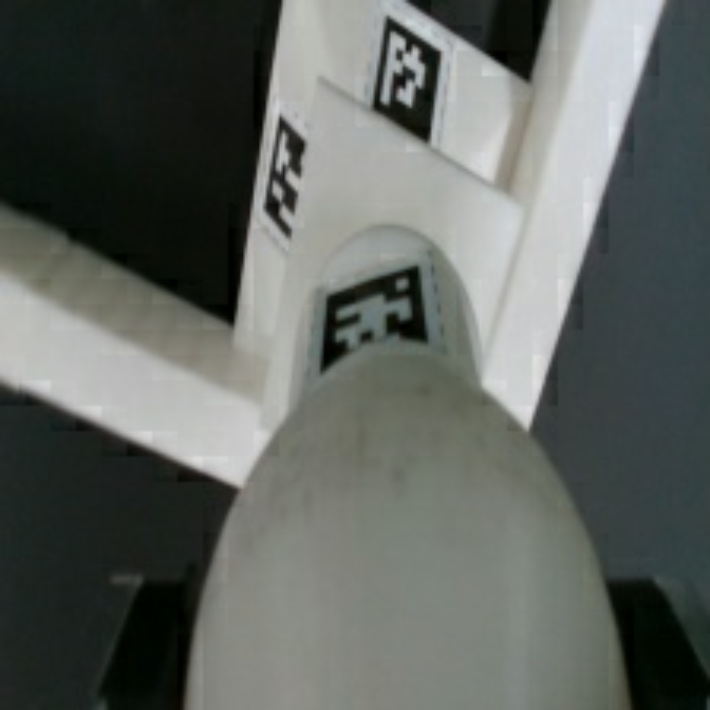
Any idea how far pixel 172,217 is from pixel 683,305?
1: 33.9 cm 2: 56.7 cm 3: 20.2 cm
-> 3
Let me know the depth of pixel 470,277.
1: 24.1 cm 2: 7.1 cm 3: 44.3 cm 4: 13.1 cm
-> 4
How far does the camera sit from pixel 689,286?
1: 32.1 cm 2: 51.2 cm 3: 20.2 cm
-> 3
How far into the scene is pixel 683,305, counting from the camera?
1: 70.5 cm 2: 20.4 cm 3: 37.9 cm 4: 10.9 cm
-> 2
